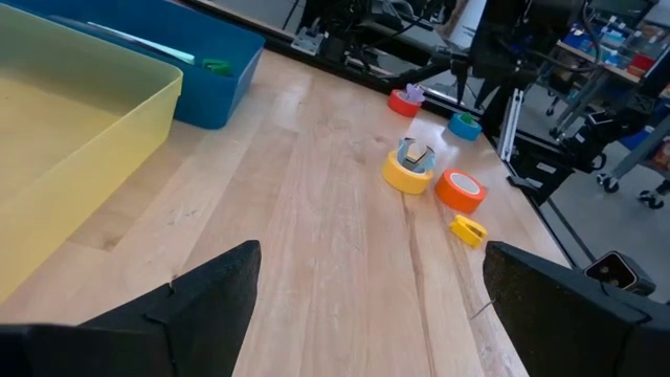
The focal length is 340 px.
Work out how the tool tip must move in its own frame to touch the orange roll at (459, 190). Right: 14.0 centimeters / down: 8.7 centimeters / forward: 30.4 centimeters
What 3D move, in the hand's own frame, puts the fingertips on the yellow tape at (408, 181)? Right: 7.5 centimeters / down: 7.3 centimeters / forward: 29.6 centimeters
